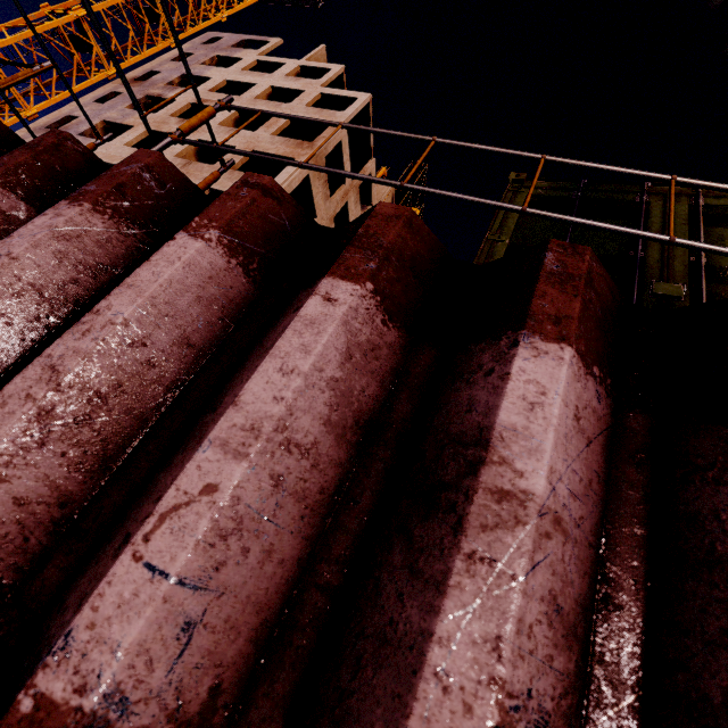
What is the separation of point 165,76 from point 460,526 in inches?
1501

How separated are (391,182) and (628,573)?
1858 millimetres

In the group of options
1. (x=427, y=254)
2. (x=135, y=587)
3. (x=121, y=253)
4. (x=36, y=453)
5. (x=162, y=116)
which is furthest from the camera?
(x=162, y=116)

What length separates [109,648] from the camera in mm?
534

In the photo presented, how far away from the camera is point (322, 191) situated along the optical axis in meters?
22.2

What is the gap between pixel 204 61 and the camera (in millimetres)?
29109

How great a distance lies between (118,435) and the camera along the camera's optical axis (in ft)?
2.80

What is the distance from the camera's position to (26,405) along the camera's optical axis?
2.55 ft

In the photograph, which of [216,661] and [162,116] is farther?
[162,116]

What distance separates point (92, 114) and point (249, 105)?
35.4ft

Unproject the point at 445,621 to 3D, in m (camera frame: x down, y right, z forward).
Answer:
(0.38, 0.12, 0.53)

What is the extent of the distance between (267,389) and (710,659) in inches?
33.9

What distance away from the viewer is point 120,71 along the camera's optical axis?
212cm

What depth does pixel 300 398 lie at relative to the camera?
2.52 ft

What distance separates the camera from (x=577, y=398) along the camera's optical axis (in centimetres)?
76

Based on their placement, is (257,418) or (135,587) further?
(257,418)

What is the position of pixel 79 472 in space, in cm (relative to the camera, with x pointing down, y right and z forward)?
(24, -63, 80)

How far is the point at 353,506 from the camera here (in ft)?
2.51

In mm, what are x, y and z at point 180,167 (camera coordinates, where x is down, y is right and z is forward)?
(-10790, -10102, 20016)

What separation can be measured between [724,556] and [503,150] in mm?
2075

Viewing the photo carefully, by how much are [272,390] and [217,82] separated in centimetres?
3455

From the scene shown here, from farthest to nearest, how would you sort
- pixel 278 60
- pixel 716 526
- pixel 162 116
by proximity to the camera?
pixel 278 60 > pixel 162 116 > pixel 716 526
